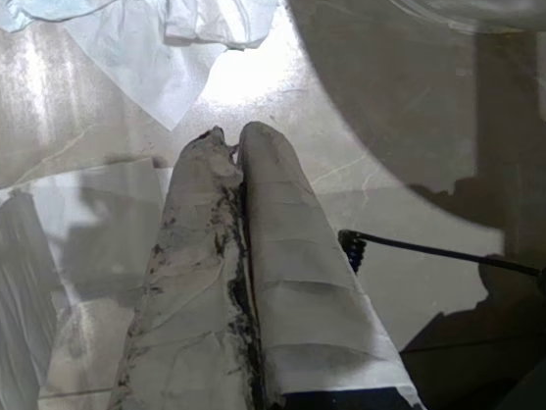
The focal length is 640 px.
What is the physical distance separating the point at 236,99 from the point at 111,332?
0.869ft

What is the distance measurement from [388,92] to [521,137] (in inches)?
5.31

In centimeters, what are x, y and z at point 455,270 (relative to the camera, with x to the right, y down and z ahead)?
(17.7, 6.4, 66.6)

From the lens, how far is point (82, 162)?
60.4 centimetres

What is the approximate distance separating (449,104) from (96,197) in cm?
35.2

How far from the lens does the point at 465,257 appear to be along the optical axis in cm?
66.5

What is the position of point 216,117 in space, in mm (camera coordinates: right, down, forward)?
(-56, -84, 611)

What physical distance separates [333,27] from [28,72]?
29.4 centimetres

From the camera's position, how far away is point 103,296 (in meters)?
0.629

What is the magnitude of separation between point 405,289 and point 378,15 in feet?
0.884

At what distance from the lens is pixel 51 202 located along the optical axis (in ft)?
1.984

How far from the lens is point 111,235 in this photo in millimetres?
620

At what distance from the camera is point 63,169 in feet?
1.974

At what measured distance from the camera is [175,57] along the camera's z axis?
1.948ft

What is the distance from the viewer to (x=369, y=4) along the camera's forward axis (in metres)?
0.613

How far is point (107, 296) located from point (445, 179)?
352 millimetres

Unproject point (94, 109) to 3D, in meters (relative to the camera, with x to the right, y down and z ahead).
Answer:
(-0.172, -0.092, 0.596)

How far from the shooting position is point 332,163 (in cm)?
63.2
